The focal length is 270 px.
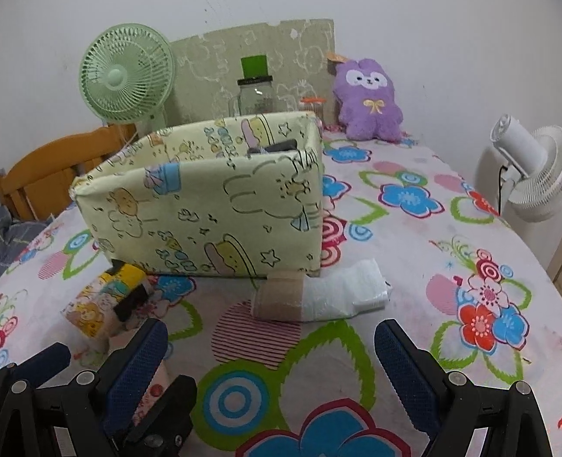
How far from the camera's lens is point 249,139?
0.28 m

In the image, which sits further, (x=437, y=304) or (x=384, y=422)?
(x=437, y=304)

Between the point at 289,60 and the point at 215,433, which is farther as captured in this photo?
the point at 289,60

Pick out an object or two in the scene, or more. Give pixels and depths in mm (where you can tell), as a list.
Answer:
- green desk fan (125, 75): 371 mm
- green lid (254, 67): 452 mm
- white bag (342, 293): 164 mm
- yellow pack (108, 302): 160 mm
- white fan (533, 175)
- box (208, 210): 168 mm

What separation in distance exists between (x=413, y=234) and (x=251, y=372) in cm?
18.6

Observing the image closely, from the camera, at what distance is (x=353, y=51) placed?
0.52 metres

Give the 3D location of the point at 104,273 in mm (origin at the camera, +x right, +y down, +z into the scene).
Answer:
(-150, 36, 189)

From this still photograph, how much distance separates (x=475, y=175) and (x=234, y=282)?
0.80 meters

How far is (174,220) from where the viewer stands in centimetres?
17.5

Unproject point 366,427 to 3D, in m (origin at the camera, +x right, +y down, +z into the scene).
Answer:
(0.044, 0.099, 0.102)

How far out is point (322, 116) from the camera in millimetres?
556

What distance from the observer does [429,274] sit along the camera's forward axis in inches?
7.30

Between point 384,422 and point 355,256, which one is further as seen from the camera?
point 355,256

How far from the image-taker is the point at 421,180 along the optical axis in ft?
1.08

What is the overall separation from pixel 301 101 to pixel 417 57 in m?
0.34

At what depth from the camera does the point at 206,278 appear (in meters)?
0.21

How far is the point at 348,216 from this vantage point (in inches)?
10.40

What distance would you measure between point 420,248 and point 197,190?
0.614 ft
